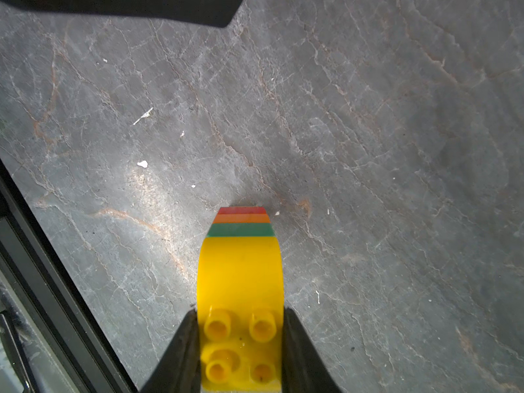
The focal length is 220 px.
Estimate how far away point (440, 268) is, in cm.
23.6
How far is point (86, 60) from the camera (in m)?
0.212
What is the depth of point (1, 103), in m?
0.221
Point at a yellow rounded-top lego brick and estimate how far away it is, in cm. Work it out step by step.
Position in the image: (241, 277)
Edge pixels: (197, 313), (283, 313)
Apparent span = 283 − 197 = 86 px
True span ≈ 3.1 cm
Depth = focal length × true span / apparent span = 220 × 3.1 / 86 = 7.9 cm
